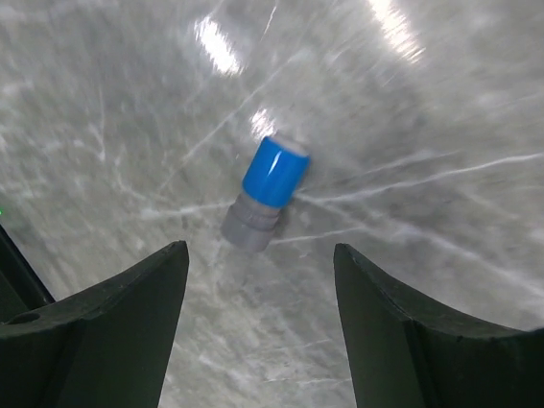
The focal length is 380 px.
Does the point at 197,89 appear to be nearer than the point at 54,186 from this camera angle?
Yes

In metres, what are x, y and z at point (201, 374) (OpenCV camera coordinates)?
(-0.052, 0.128, 0.281)

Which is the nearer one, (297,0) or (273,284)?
(297,0)

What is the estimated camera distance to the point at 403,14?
179mm

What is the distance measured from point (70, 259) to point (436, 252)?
0.254 metres

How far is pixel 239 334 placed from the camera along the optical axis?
0.261 metres

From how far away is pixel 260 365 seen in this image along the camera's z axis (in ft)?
0.867

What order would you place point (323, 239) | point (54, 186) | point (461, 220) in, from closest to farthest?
point (461, 220) → point (323, 239) → point (54, 186)

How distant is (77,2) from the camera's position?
22.0 cm

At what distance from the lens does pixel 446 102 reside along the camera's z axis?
7.29 inches

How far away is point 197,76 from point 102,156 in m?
0.087

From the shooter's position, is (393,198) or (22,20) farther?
(22,20)

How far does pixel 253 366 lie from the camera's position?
26.6cm

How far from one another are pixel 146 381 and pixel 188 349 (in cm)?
18.7

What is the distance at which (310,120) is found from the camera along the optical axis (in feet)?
0.673

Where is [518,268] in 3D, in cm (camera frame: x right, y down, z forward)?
(13.2, 3.4, 20.0)

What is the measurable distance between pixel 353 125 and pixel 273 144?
0.147 feet

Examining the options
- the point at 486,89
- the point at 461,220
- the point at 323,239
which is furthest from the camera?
the point at 323,239

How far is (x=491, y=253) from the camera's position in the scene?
0.201m

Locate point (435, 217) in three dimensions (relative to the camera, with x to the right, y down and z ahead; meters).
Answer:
(0.088, 0.007, 0.203)

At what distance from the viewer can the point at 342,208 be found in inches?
8.47

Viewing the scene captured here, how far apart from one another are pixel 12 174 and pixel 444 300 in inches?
11.94

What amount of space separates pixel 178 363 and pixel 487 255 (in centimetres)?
22.4
